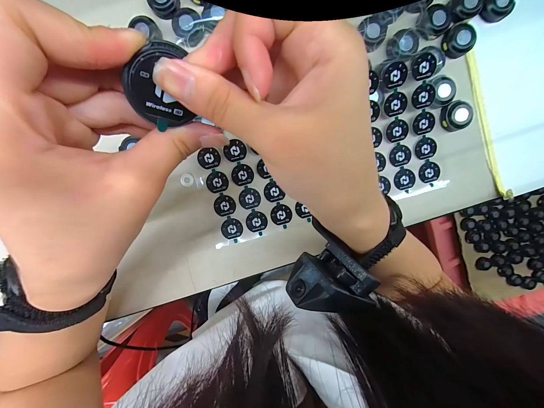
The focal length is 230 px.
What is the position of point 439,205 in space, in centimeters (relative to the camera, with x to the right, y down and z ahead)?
(19.4, 0.2, 26.7)

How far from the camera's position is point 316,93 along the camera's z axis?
0.086m

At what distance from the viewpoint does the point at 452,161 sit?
26.1 cm

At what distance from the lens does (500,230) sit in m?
0.509

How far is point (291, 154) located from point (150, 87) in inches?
2.35

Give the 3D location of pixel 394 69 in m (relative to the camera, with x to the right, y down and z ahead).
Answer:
(0.119, -0.131, 0.226)

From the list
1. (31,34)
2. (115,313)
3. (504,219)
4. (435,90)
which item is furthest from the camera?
(504,219)

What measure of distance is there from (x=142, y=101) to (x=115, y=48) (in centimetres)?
1.8

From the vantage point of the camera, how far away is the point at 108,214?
88mm

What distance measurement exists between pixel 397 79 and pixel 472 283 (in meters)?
0.538

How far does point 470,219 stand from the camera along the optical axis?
51.7cm

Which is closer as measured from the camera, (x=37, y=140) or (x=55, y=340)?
(x=37, y=140)

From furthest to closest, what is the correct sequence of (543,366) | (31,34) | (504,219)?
1. (504,219)
2. (543,366)
3. (31,34)

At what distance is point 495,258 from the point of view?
1.711ft

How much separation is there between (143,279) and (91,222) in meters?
0.214

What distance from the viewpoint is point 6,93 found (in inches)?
2.37

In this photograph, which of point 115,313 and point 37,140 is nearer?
point 37,140

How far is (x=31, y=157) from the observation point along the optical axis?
2.67 inches

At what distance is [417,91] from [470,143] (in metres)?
0.092

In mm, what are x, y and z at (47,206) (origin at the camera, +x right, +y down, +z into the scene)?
(-73, 1, 75)

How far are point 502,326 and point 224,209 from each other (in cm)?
23.2

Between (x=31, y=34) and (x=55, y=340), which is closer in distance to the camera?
(x=31, y=34)

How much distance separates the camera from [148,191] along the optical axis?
3.86 inches
